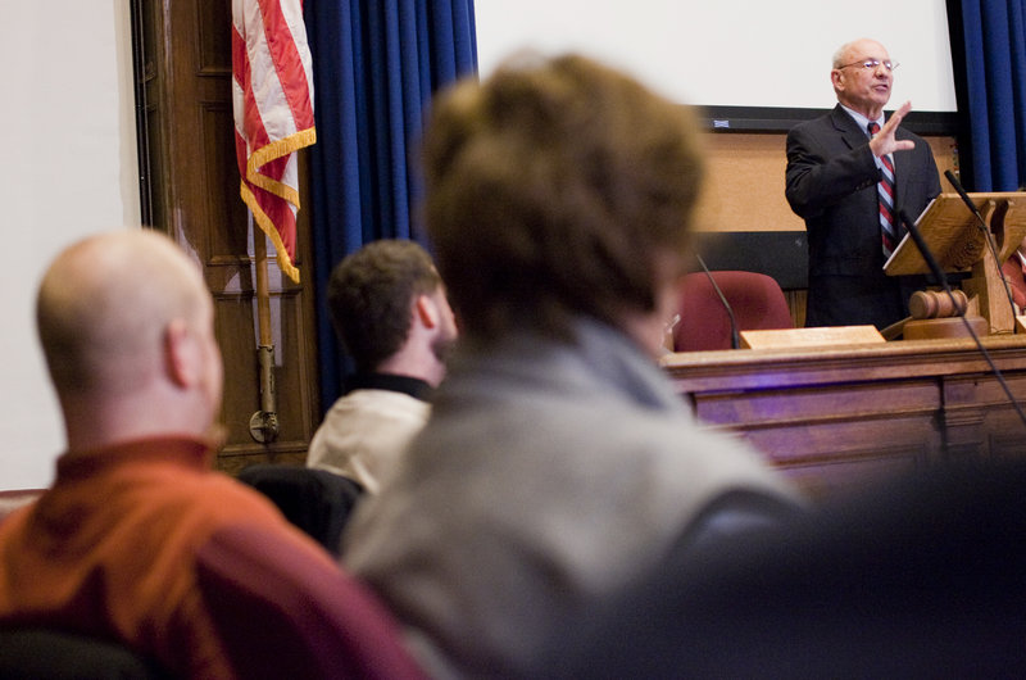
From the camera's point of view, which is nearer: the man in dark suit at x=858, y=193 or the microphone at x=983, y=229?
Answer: The closer one is the microphone.
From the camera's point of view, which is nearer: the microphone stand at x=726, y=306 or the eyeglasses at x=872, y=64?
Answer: The closer one is the microphone stand.
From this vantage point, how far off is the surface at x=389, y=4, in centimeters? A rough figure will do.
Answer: The surface at x=389, y=4 sits about 527 cm away.
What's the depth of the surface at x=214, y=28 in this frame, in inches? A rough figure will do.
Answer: 208 in, roughly.
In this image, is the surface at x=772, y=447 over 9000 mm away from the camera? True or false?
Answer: False
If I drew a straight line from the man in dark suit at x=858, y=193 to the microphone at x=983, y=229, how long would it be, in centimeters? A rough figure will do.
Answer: Approximately 67 cm.
